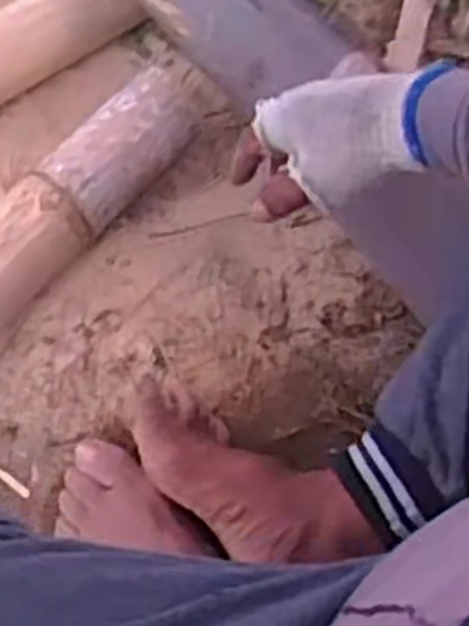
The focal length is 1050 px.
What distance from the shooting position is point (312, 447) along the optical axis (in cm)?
80.1

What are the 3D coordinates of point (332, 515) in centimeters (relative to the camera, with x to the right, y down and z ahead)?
(6.3, 13.1, 68.6)

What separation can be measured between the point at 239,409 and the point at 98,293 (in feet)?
0.480

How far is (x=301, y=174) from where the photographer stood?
2.069 ft

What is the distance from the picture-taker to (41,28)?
87.6 cm

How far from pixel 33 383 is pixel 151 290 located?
0.120 meters

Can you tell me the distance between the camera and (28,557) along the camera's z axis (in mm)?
425

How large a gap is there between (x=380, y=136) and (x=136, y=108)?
272 millimetres

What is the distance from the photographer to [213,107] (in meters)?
0.884

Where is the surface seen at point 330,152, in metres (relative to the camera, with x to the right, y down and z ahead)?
(0.056, -0.095, 0.618)

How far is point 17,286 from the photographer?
0.780m

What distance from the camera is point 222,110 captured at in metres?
0.883

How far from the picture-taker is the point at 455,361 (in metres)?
0.661

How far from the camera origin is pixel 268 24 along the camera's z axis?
79.4cm

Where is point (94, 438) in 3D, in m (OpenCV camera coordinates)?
(-0.105, 0.094, 0.780)

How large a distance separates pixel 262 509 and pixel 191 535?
0.062m

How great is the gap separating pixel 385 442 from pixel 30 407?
283 mm
